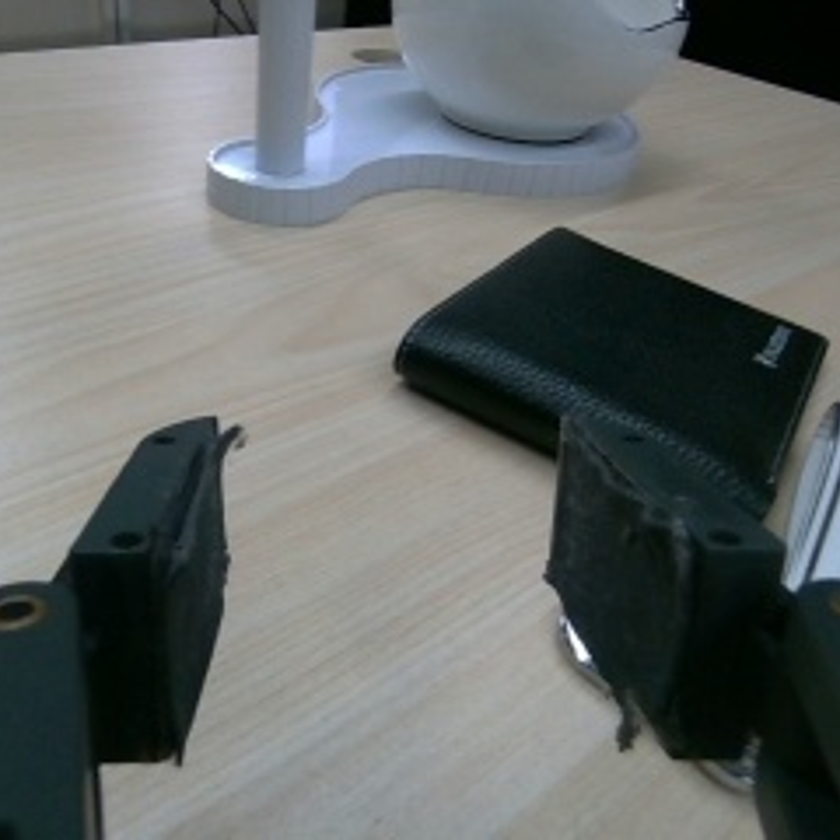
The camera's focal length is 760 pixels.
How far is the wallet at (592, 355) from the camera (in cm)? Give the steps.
Actual size: about 9.5 cm
Opposite edges: (453, 298), (789, 436)
Size in pixels = sqrt((789 - 453)^2 + (436 - 298)^2) = 363 px
Distance = focal length * actual size / size in pixels = 760 * 9.5 / 363 = 19.9 cm
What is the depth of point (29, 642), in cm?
6.3
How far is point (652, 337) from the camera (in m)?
0.222
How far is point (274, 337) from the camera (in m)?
0.232
